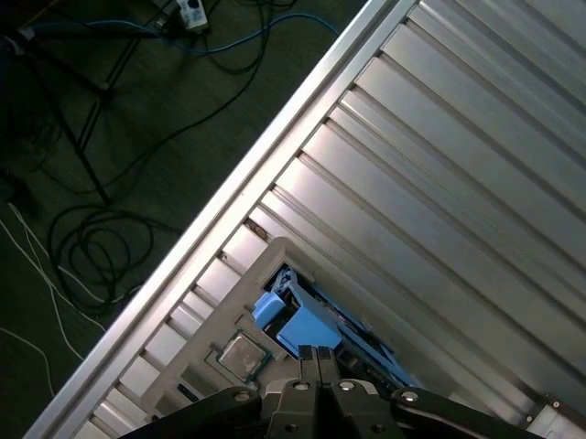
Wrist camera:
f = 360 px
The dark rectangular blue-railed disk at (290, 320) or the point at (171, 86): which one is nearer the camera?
dark rectangular blue-railed disk at (290, 320)
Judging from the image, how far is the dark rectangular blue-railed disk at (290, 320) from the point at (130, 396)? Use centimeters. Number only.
25.4
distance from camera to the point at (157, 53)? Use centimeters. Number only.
117.7
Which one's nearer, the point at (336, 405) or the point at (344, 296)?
point at (336, 405)
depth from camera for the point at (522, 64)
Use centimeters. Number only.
33.6
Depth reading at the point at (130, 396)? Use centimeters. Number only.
34.4
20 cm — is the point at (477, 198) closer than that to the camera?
no
